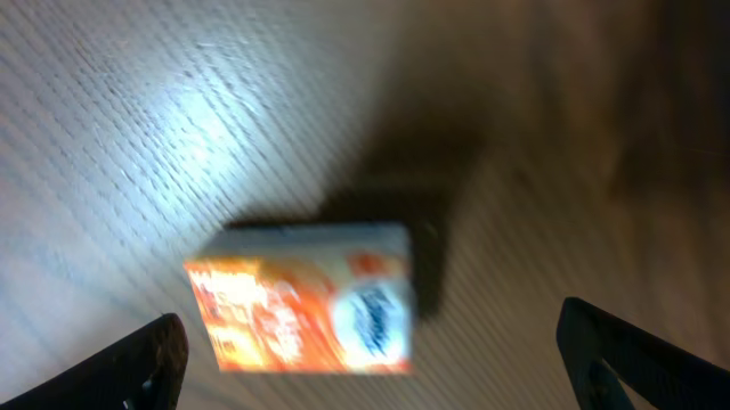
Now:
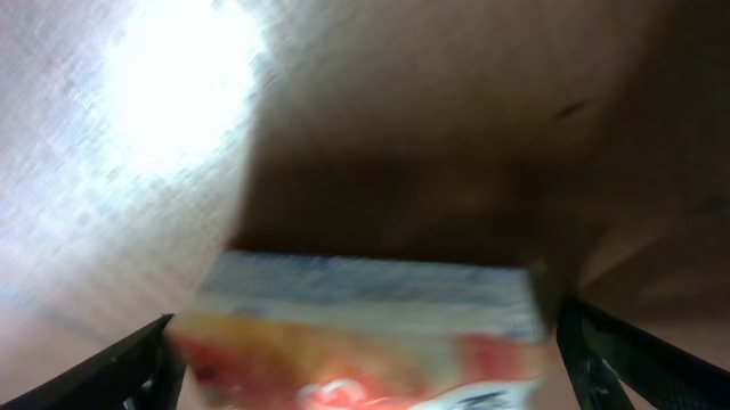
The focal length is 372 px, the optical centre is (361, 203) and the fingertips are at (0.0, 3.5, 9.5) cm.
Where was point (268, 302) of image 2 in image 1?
[241, 247]
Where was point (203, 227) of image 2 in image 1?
[214, 217]
